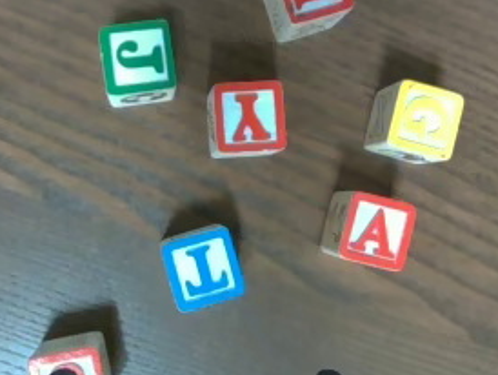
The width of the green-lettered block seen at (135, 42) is 0.030 m.
